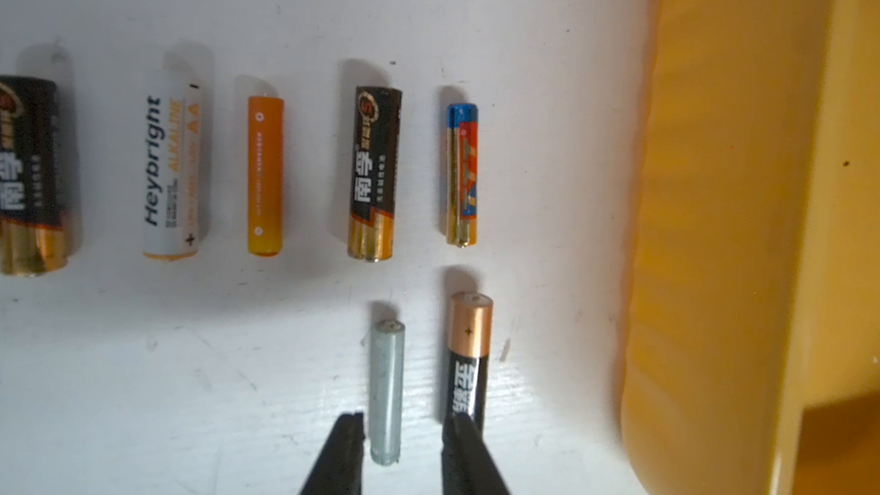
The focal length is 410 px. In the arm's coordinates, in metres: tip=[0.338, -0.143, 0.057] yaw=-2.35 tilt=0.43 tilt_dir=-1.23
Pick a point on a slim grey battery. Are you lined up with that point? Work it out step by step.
Slim grey battery: pixel (385, 330)
Spot straight below the gripper: (384, 353)
Gap right in the picture ~ 0.000 m
Gap up in the picture ~ 0.007 m
Picture right, in the arm's axes = (cos(yaw), sin(yaw)) = (cos(-2.35), sin(-2.35)) = (-0.703, -0.711)
Picture up, in the arm's axes = (-sin(yaw), cos(yaw)) = (0.711, -0.703)
Move = gap right * picture right + gap up * picture up = 0.000 * (-0.703, -0.711) + 0.007 * (0.711, -0.703) = (0.005, -0.005) m
Goal = tip + move = (0.338, -0.143) + (0.005, -0.005) = (0.343, -0.148) m
Distance to move = sqrt(0.005**2 + (-0.005)**2) = 0.007 m
Lined up (within 0.02 m)? 0.007 < 0.02, so yes
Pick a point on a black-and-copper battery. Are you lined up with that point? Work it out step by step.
Black-and-copper battery: pixel (20, 100)
Spot straight below the gripper: (384, 353)
Gap right in the picture ~ -0.093 m
Gap up in the picture ~ 0.073 m
Picture right, in the arm's axes = (cos(yaw), sin(yaw)) = (cos(-2.35), sin(-2.35)) = (-0.703, -0.711)
Picture up, in the arm's axes = (-sin(yaw), cos(yaw)) = (0.711, -0.703)
Move = gap right * picture right + gap up * picture up = -0.093 * (-0.703, -0.711) + 0.073 * (0.711, -0.703) = (0.117, 0.015) m
Goal = tip + move = (0.338, -0.143) + (0.117, 0.015) = (0.455, -0.128) m
Distance to move = sqrt(0.117**2 + 0.015**2) = 0.118 m
Lined up (within 0.02 m)? 0.118 >= 0.02, so no
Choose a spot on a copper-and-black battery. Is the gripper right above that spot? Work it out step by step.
Copper-and-black battery: pixel (471, 307)
Spot straight below the gripper: (384, 353)
Gap right in the picture ~ 0.027 m
Gap up in the picture ~ 0.015 m
Picture right, in the arm's axes = (cos(yaw), sin(yaw)) = (cos(-2.35), sin(-2.35)) = (-0.703, -0.711)
Picture up, in the arm's axes = (-sin(yaw), cos(yaw)) = (0.711, -0.703)
Move = gap right * picture right + gap up * picture up = 0.027 * (-0.703, -0.711) + 0.015 * (0.711, -0.703) = (-0.008, -0.030) m
Goal = tip + move = (0.338, -0.143) + (-0.008, -0.030) = (0.330, -0.173) m
Distance to move = sqrt((-0.008)**2 + (-0.030)**2) = 0.031 m
Lined up (within 0.02 m)? 0.031 >= 0.02, so no
